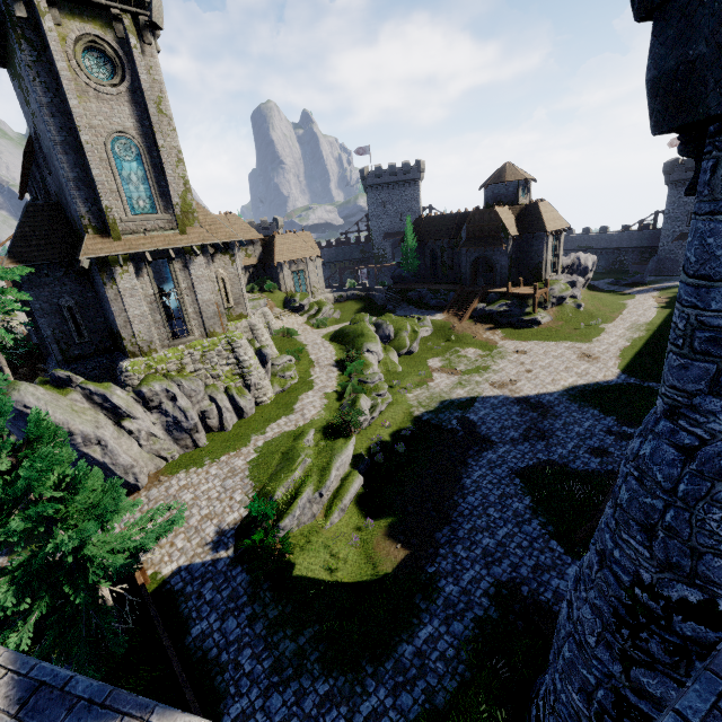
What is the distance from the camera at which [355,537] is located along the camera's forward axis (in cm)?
1602

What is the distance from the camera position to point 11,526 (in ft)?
28.2

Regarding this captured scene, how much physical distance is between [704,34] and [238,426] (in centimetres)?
2295

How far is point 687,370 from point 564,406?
857 inches

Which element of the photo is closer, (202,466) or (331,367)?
(202,466)

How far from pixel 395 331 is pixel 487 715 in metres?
30.7

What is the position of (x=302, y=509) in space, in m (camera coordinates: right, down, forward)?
(-2.55, 6.51, 15.84)

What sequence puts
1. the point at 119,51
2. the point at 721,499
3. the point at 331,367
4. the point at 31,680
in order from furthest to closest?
the point at 331,367 > the point at 119,51 > the point at 721,499 > the point at 31,680

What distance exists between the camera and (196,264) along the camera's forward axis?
21719 mm

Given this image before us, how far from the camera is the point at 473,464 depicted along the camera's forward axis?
2028 cm

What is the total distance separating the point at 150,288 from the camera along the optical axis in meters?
20.5

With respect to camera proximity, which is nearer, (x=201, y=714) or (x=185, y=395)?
(x=201, y=714)

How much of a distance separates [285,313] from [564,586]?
3570 centimetres

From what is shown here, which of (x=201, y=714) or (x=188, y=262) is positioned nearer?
(x=201, y=714)

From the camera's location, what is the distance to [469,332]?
39.3m

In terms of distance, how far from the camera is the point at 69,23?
16375 mm

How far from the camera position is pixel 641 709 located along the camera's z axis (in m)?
6.27

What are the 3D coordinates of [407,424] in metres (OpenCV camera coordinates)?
(3.19, 4.34, 24.59)

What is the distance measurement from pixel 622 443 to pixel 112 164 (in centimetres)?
3118

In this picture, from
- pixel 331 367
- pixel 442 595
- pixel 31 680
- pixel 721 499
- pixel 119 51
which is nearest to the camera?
pixel 31 680

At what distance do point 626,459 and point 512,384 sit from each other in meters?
22.9

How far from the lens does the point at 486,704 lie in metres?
10.4

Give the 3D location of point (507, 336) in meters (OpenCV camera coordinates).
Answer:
(15.53, -2.58, 38.38)
